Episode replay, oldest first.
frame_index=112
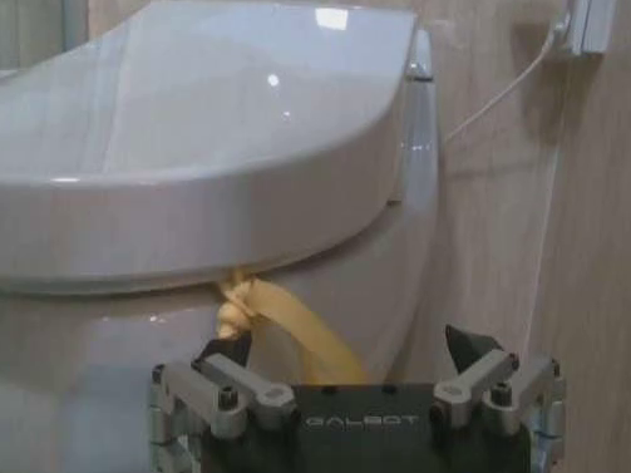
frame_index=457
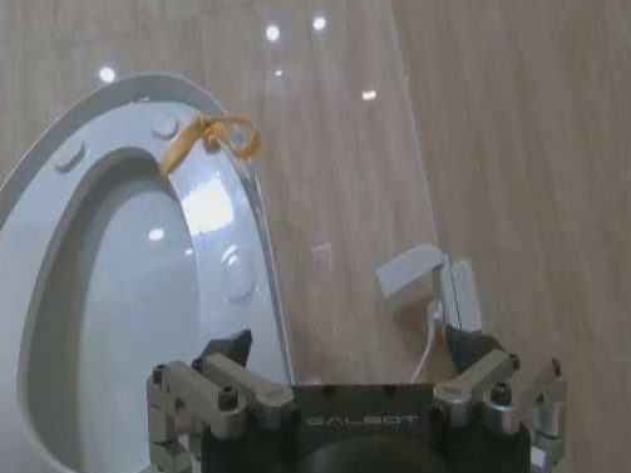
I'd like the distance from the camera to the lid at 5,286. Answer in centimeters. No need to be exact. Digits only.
50
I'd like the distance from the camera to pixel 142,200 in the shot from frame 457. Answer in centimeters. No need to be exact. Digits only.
56
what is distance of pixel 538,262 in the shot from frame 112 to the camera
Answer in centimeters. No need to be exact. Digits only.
68
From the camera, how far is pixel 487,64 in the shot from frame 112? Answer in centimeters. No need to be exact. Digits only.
71
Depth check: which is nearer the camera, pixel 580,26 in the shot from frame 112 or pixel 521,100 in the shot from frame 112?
pixel 580,26 in the shot from frame 112
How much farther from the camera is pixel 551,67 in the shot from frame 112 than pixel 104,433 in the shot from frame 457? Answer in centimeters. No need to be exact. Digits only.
16
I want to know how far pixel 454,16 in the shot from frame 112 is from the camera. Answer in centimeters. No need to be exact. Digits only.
71
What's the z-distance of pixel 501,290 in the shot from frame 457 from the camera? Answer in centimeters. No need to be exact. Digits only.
52
